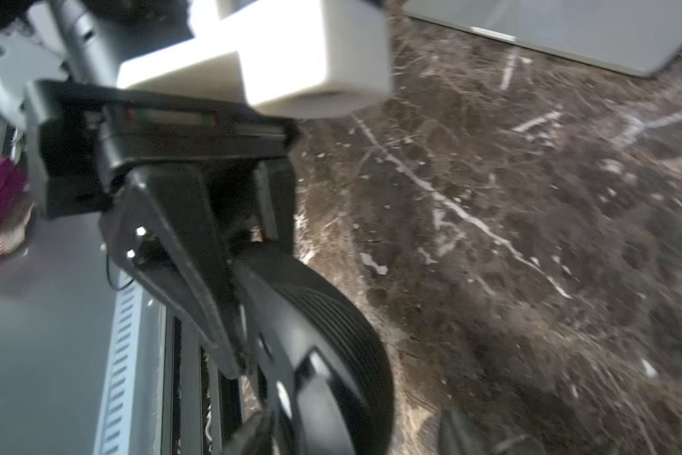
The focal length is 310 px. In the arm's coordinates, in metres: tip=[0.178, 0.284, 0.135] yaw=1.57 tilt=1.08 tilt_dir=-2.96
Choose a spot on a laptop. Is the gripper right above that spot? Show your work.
Laptop: pixel (611, 16)
Going straight down, the gripper lands at: (354, 421)
Gap right in the picture ≈ 0.226 m
Gap up in the picture ≈ 0.332 m
Picture right, in the arm's axes = (cos(yaw), sin(yaw)) = (cos(1.57), sin(1.57)) = (0.001, 1.000)
Picture up, in the arm's axes = (-sin(yaw), cos(yaw)) = (-1.000, 0.001)
Move = gap right × picture right + gap up × picture up = 0.226 × (0.001, 1.000) + 0.332 × (-1.000, 0.001) = (-0.332, 0.226) m
New position = tip + move = (0.178, 0.284) + (-0.332, 0.226) = (-0.154, 0.510) m
Length of the move = √((-0.332)² + 0.226²) = 0.402 m
Lined up (within 0.02 m)? 0.402 ≥ 0.02, so no
